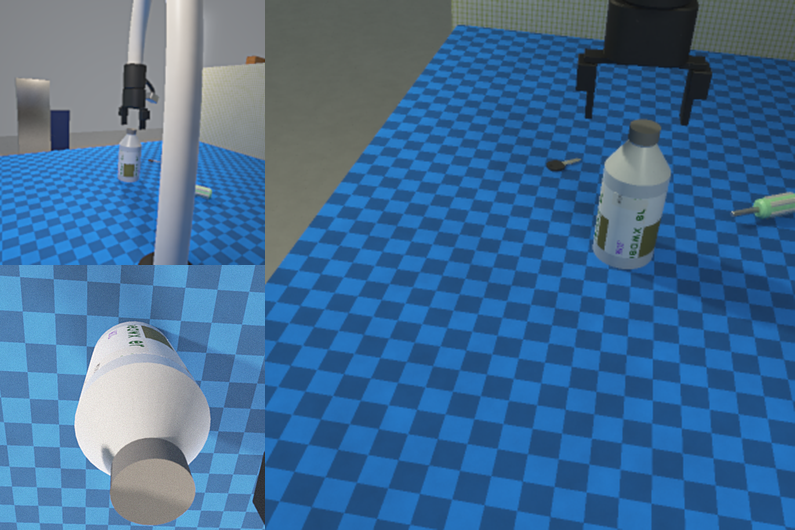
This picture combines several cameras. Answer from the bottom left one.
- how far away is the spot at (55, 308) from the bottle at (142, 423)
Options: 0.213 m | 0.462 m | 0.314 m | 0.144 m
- 0.144 m
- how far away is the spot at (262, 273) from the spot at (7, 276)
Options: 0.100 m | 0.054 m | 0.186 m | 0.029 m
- 0.186 m
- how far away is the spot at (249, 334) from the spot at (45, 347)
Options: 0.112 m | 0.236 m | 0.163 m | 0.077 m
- 0.163 m
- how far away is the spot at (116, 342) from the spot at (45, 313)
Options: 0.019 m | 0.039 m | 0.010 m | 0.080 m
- 0.080 m
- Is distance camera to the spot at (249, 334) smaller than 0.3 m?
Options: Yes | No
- Yes
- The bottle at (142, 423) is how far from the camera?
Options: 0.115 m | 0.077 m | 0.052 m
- 0.115 m
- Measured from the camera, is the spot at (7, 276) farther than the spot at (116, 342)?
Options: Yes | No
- Yes
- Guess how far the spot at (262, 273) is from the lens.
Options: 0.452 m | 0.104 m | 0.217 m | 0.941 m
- 0.217 m
